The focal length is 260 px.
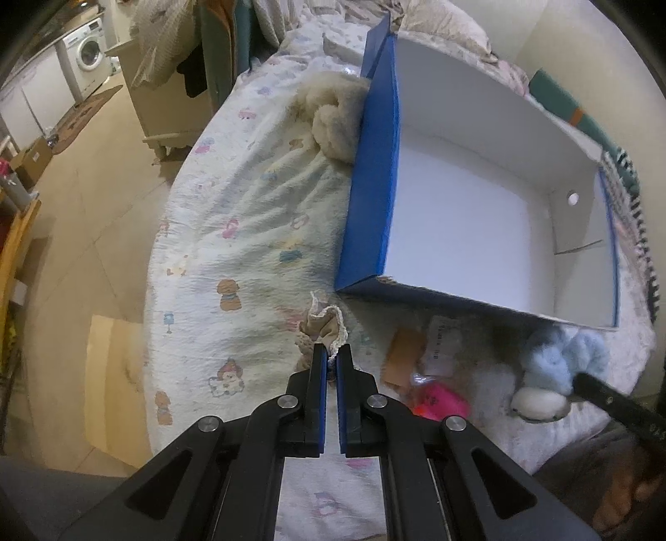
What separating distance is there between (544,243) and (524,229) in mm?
52

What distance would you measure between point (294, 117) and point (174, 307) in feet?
0.91

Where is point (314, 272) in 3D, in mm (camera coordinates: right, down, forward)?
(-14, -9, 226)

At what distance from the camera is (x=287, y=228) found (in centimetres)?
24.2

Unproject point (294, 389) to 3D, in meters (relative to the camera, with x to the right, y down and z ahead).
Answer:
(-0.014, 0.040, 0.090)

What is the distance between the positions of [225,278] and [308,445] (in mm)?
176

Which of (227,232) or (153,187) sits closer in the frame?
(227,232)

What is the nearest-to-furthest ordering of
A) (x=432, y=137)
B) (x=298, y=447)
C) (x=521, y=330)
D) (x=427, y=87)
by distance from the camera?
(x=298, y=447) < (x=427, y=87) < (x=521, y=330) < (x=432, y=137)

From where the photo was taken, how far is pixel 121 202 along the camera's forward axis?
2.458 ft

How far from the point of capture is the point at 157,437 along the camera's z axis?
0.15 m

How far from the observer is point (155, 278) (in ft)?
0.67

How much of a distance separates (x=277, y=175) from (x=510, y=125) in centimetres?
28.7

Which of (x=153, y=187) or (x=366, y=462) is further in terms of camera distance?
(x=153, y=187)

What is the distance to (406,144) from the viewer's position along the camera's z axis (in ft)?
0.87

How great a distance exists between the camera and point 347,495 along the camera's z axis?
0.16 m

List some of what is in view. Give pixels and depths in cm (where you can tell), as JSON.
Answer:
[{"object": "bed", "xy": [233, 232], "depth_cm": 22.9}, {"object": "cream plush", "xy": [333, 121], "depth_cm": 23.9}, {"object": "open box", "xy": [370, 199]}, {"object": "beige lace-trimmed cloth", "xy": [327, 325]}, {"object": "brown tag", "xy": [403, 354], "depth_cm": 21.7}]

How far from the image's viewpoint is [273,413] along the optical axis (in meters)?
0.07

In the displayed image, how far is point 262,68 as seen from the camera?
0.32 meters
